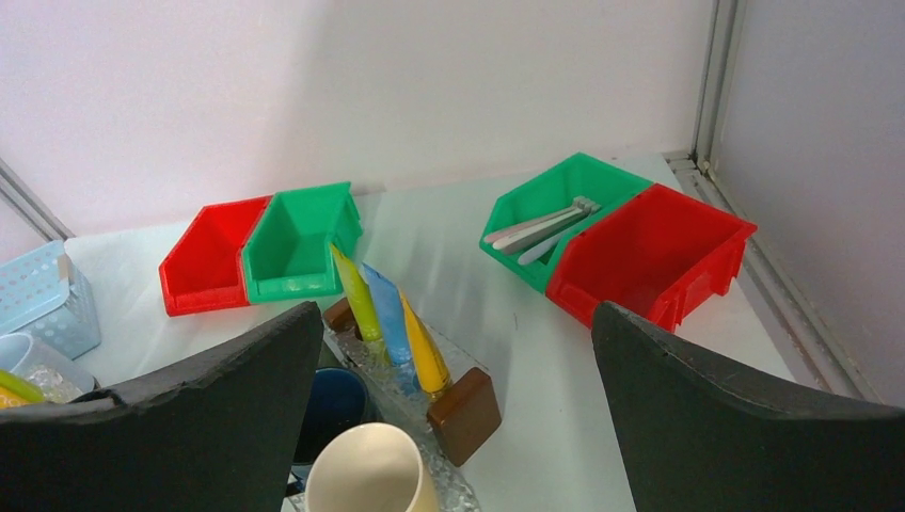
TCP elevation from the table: 11.2 inches.
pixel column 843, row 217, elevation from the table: 2.6 inches.
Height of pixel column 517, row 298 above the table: 0.0 inches.
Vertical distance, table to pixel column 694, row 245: 1.5 inches.
